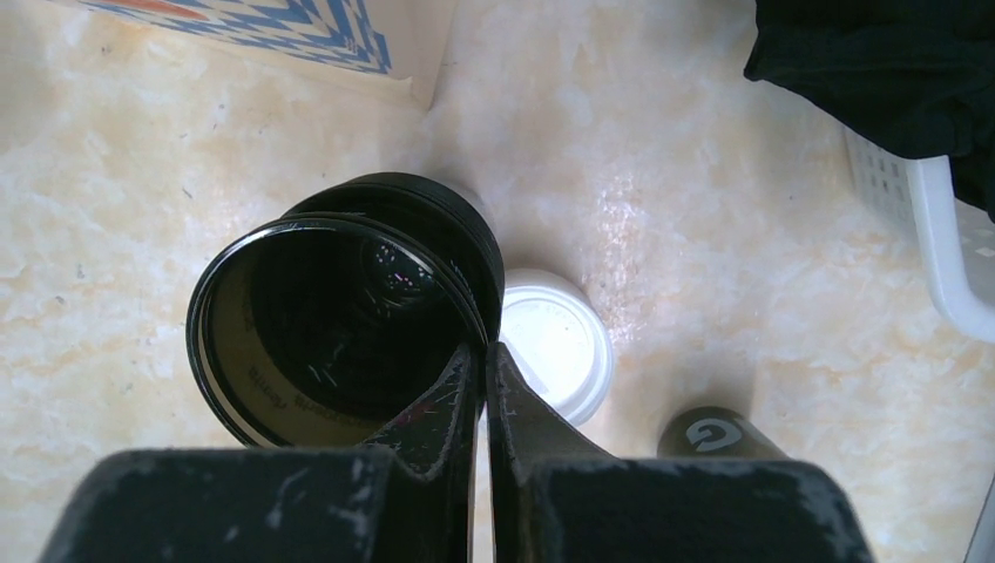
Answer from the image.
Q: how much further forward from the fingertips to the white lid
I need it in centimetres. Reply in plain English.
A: The white lid lies ahead of the gripper tips, along the gripper axis, by 7.6 cm.
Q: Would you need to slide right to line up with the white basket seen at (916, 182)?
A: Yes.
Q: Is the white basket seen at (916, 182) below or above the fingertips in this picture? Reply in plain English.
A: The white basket seen at (916, 182) appears above the fingertips in the picture.
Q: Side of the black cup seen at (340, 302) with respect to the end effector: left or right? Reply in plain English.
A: To center on the black cup seen at (340, 302), the arm must translate left.
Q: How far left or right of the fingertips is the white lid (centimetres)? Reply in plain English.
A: I need to move sideways to line up with the white lid, and the move is 3.5 cm to the right.
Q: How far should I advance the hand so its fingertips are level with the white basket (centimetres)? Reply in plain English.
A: The forward offset of the white basket from the gripper's fingertips along the gripper's axis is 6.7 cm.
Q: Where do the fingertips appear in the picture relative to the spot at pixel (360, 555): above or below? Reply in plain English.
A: The fingertips appear above the spot at pixel (360, 555) in the picture.
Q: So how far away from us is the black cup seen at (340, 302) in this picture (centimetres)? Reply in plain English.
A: The range from the camera to the black cup seen at (340, 302) is 19.5 cm.
